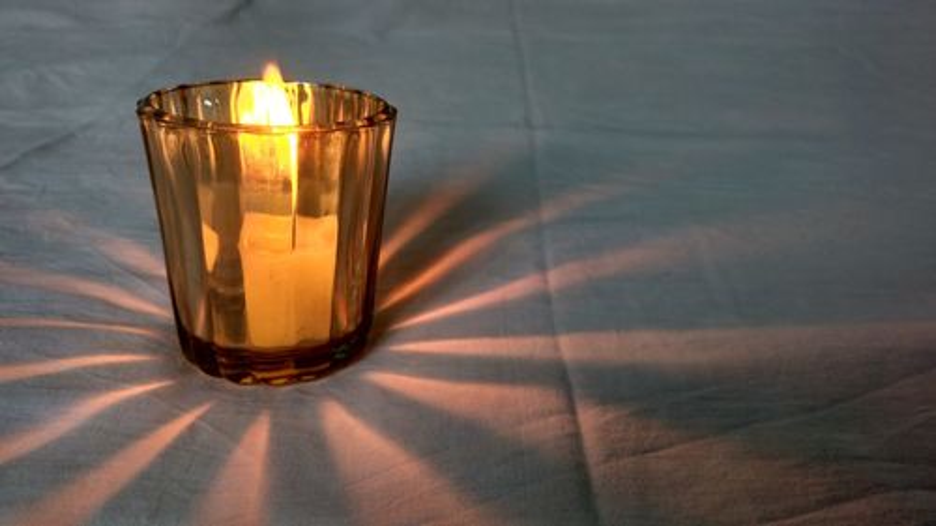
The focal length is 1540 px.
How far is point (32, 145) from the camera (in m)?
0.556
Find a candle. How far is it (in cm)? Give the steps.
Position in the image: (268, 219)
Edges: (268, 66), (279, 380)
Size in pixels = sqrt((279 - 268)**2 + (380 - 66)**2) = 314 px
Actual size ~ 7.9 cm
Depth = focal length * actual size / size in pixels = 1540 * 7.9 / 314 = 38.7 cm
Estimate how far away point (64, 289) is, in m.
0.438
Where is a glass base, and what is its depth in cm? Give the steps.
Position in the image: (272, 358)
Edges: (190, 360), (360, 352)
Size in pixels = sqrt((360 - 190)**2 + (360 - 352)**2) = 170 px
Actual size ~ 4.3 cm
Depth = focal length * actual size / size in pixels = 1540 * 4.3 / 170 = 39.0 cm
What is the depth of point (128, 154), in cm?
55.8
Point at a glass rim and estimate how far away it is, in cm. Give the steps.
Position in the image: (261, 128)
Edges: (137, 109), (395, 113)
Size in pixels = sqrt((395 - 137)**2 + (113 - 109)**2) = 258 px
Actual size ~ 6.5 cm
Depth = focal length * actual size / size in pixels = 1540 * 6.5 / 258 = 38.8 cm
